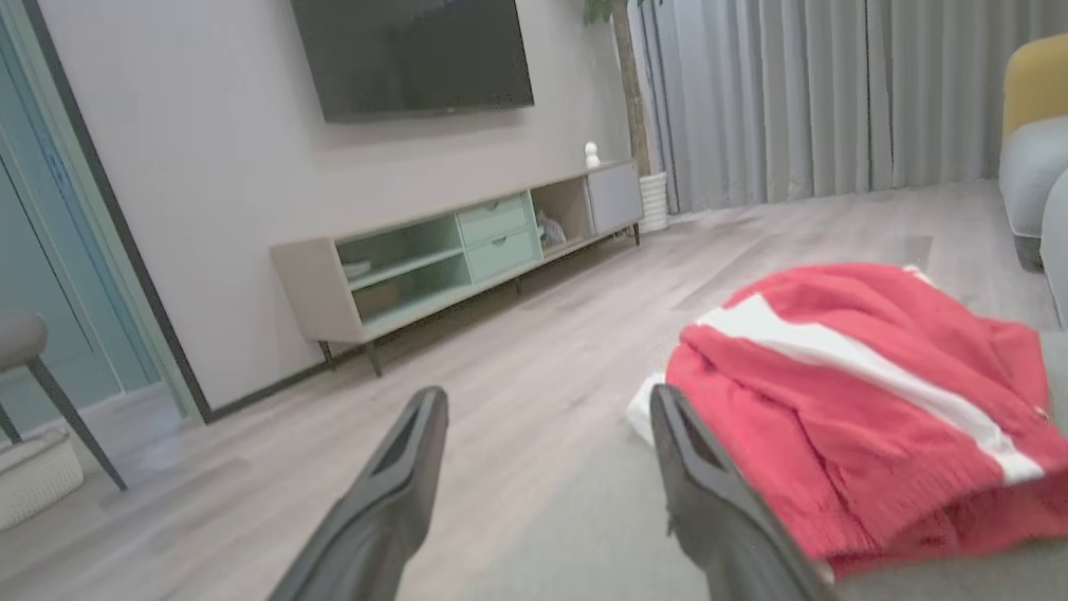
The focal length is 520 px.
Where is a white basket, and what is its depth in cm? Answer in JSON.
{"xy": [12, 480], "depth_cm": 133.0}
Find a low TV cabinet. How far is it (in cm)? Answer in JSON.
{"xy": [461, 258], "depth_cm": 209.4}
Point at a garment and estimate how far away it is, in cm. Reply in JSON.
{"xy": [873, 413], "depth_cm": 23.8}
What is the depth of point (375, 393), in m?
1.714
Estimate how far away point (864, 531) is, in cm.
21.8
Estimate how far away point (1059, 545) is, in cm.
21.4
